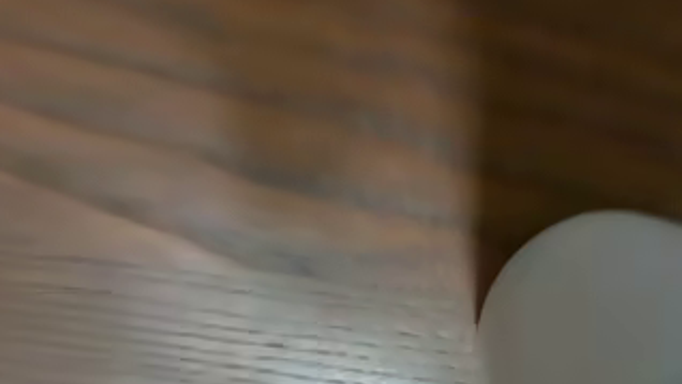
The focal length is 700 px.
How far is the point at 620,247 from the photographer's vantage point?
136 millimetres

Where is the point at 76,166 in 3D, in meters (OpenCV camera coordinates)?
(-0.056, -0.005, 0.155)

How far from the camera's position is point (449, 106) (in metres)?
0.153

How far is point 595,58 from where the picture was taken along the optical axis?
0.495 feet

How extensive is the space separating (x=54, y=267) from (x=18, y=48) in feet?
0.154

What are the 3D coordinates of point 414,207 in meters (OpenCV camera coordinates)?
(0.017, 0.004, 0.158)

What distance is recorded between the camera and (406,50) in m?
0.150

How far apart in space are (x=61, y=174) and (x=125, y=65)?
0.028m

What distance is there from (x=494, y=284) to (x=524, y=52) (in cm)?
5.2

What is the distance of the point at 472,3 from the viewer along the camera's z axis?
5.83 inches

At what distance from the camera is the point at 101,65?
0.150 m

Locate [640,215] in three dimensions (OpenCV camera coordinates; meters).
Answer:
(0.070, 0.005, 0.158)

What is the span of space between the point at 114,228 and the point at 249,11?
56 millimetres

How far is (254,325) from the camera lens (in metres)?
0.164

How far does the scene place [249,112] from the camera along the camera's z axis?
0.153 metres

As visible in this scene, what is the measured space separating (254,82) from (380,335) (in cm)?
6.5

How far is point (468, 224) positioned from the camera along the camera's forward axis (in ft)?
0.521

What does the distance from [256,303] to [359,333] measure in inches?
1.00
